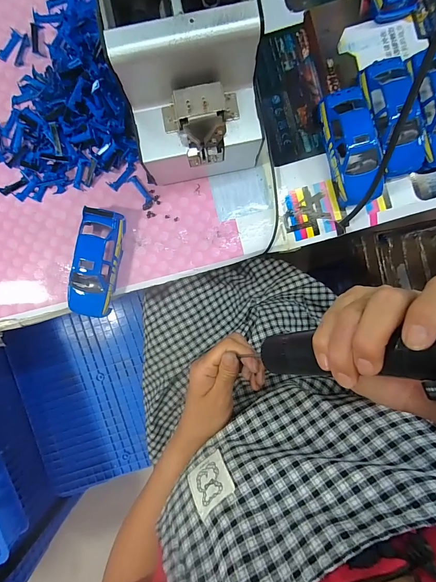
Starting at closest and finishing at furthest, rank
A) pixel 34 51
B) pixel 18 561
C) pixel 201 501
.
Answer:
1. pixel 201 501
2. pixel 34 51
3. pixel 18 561

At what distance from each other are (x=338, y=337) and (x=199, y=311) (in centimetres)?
29.4

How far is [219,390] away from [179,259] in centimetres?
16.6

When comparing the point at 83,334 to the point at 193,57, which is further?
the point at 83,334

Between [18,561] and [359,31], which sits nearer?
[359,31]

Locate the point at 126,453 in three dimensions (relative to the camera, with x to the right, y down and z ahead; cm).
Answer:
(-25.9, 45.6, 86.8)

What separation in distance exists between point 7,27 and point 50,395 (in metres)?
0.82

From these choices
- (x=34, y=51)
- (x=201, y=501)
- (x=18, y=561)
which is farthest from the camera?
(x=18, y=561)

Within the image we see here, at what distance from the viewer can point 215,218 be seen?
38.6 centimetres

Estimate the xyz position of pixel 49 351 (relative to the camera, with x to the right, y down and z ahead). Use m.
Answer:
(-0.471, 0.170, 0.858)

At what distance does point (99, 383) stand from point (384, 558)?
0.82 metres

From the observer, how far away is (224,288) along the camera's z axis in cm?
50.0

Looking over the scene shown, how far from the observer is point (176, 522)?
0.27 meters

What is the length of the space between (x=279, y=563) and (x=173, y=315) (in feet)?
1.04

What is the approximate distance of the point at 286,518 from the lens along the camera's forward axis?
224 millimetres

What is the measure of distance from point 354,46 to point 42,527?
1.18 meters

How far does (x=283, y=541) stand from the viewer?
212 millimetres

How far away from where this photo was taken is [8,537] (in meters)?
0.62

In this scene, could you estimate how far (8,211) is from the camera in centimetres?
38.8

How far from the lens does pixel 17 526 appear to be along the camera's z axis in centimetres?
65.9

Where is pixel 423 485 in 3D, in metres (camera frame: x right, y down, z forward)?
(0.137, 0.130, 0.209)

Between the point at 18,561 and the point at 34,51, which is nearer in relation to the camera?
the point at 34,51

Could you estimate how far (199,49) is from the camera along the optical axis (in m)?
0.25
